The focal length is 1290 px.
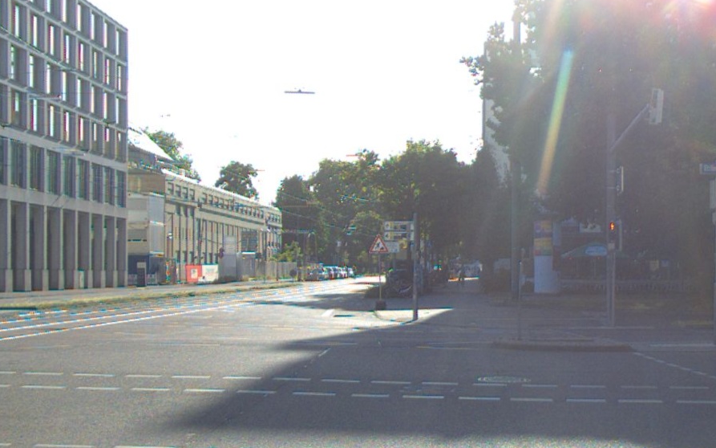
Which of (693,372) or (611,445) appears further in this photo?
(693,372)

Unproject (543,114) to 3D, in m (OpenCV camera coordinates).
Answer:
(6.71, -3.82, 46.84)

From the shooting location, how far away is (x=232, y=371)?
1961cm

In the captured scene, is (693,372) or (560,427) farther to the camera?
(693,372)

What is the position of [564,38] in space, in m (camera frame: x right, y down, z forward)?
(8.67, -7.43, 54.22)

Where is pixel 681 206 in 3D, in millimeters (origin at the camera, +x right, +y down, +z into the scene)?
(11160, -589, 43890)

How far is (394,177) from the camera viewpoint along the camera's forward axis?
76.9 meters

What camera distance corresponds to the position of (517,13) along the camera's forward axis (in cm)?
5129

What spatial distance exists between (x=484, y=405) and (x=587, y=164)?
3365cm

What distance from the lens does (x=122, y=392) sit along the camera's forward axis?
16.4 m

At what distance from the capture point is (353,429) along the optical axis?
1296cm

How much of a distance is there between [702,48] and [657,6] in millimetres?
2657

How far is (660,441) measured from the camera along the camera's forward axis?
477 inches

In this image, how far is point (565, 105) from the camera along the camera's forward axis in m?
49.9

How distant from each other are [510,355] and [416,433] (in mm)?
10374

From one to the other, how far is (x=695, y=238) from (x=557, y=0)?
34.7 feet

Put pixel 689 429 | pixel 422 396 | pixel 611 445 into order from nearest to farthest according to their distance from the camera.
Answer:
1. pixel 611 445
2. pixel 689 429
3. pixel 422 396

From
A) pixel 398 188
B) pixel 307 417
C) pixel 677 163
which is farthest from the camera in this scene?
pixel 398 188

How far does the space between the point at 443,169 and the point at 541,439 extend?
64220 mm

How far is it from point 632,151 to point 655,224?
12.5 feet

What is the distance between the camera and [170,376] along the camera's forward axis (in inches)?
741

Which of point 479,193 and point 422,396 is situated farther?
point 479,193

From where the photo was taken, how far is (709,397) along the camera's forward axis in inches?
640
